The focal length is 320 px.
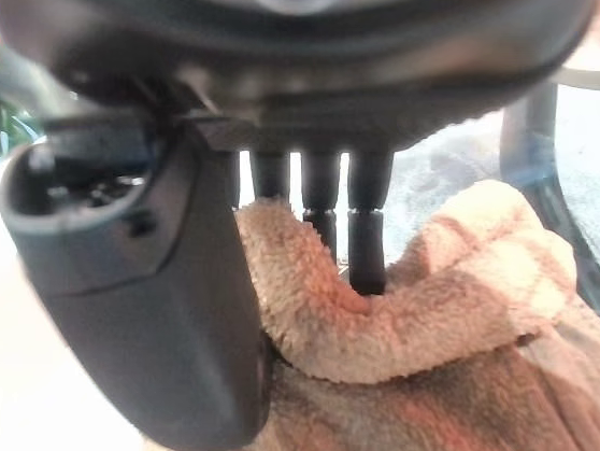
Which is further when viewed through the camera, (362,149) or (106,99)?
(362,149)

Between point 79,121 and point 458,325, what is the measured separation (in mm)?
82

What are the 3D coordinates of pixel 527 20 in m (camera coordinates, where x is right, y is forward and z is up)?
(0.032, 0.046, 0.028)

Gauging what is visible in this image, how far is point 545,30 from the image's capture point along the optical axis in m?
0.048

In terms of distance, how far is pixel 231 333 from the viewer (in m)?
0.063

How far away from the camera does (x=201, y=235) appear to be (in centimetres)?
5.5

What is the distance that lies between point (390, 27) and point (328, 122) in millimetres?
20

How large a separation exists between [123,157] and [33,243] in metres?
0.017

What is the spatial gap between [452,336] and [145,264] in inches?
2.52

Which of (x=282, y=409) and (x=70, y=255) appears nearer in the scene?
(x=70, y=255)

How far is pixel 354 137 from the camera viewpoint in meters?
0.073

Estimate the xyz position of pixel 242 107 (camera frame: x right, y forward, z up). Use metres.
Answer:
(-0.010, 0.056, 0.020)

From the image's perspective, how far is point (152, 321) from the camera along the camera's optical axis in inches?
2.06

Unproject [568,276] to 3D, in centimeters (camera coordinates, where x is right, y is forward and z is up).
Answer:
(7.2, 8.8, -1.4)

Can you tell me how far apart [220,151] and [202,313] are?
0.039 m

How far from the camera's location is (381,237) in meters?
0.116

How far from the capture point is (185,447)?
6.9 centimetres

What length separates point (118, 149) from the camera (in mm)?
51

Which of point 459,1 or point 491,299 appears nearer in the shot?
point 459,1

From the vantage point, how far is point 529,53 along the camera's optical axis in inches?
1.99

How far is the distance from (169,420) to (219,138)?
0.195ft
